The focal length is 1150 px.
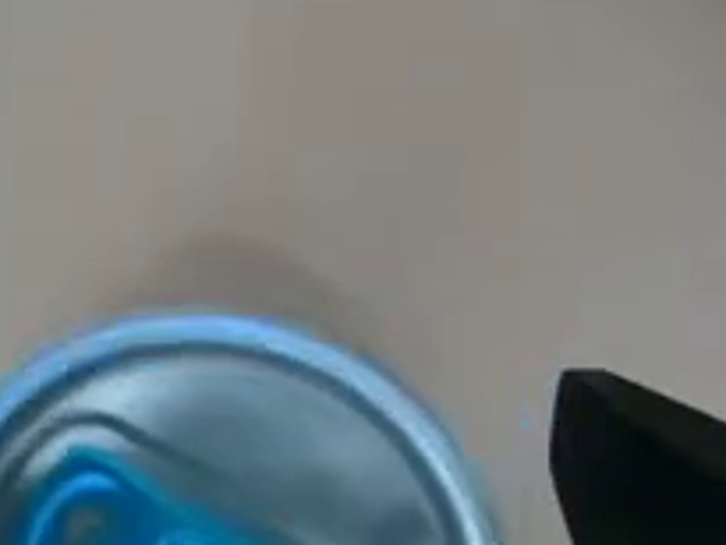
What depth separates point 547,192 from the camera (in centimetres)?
23.1

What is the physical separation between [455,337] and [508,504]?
33 millimetres

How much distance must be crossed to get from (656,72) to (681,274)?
0.126ft

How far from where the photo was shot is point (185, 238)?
0.23 m

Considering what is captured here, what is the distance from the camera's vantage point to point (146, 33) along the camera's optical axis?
0.23 meters

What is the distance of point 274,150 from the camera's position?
23.1cm

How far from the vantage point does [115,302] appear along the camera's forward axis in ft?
0.76

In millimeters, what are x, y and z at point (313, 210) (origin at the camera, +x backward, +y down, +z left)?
(-231, -12, 11)

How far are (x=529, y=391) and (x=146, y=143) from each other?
8.9cm

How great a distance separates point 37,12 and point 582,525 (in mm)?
169

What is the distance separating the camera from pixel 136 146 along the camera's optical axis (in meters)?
0.23

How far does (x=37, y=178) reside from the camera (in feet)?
0.76

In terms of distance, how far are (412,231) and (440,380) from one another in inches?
1.15

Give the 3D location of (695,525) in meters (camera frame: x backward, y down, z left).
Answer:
(-0.091, 0.018, -0.024)

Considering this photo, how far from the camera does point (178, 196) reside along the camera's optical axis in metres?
0.23

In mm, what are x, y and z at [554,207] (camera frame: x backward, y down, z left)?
(-230, -13, -35)

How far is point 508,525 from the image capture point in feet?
0.76
